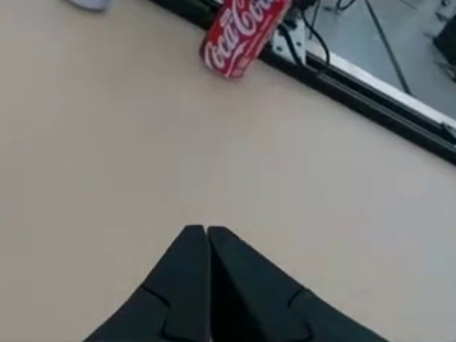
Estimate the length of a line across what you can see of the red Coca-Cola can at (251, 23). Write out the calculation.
True span ≈ 6.5 cm
Opposite edges: (222, 6), (272, 35)
Span in pixels = sqrt((272 - 222)^2 + (35 - 6)^2) = 58 px
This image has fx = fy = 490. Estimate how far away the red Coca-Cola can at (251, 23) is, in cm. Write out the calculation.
Distance from the camera = focal length * true span / span in pixels = 490 * 6.5 / 58 = 54.9 cm
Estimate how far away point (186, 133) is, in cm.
47.5
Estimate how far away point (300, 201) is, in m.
0.474
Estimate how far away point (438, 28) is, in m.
4.383
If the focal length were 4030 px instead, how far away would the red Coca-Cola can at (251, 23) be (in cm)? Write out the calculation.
Distance from the camera = focal length * true span / span in pixels = 4030 * 6.5 / 58 = 451.6 cm
